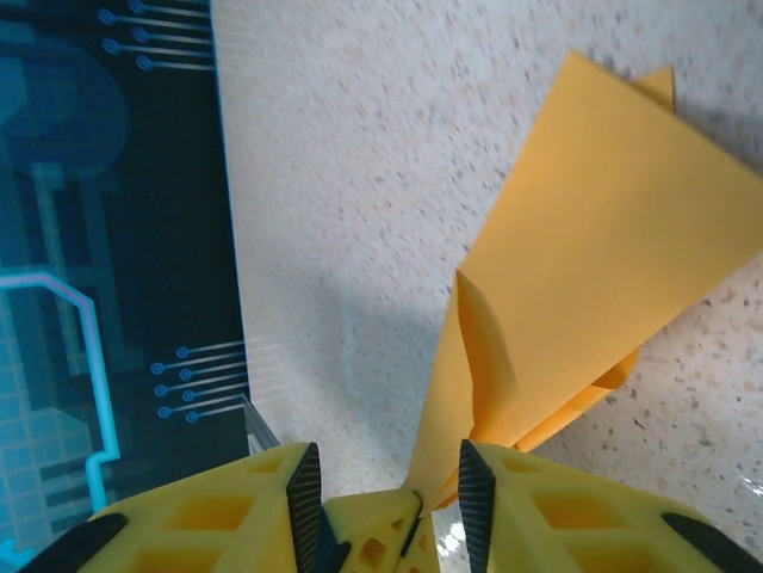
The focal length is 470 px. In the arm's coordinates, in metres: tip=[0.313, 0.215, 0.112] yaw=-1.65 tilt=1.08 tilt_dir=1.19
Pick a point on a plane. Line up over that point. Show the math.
Plane: pixel (596, 263)
Where the gripper would land: (681, 369)
Gap right in the image ≈ -0.027 m
Gap up in the image ≈ 0.030 m
Image right, in the arm's axes = (cos(yaw), sin(yaw)) = (cos(-1.65), sin(-1.65)) = (-0.079, -0.997)
Image up, in the arm's axes = (-sin(yaw), cos(yaw)) = (0.997, -0.079)
Move = gap right × image right + gap up × image up = -0.027 × (-0.079, -0.997) + 0.030 × (0.997, -0.079) = (0.032, 0.025) m
Target = tip + move = (0.313, 0.215) + (0.032, 0.025) = (0.345, 0.240) m
Distance to move = √(0.032² + 0.025²) = 0.041 m
Already lined up (within 0.02 m)? 0.041 ≥ 0.02, so no
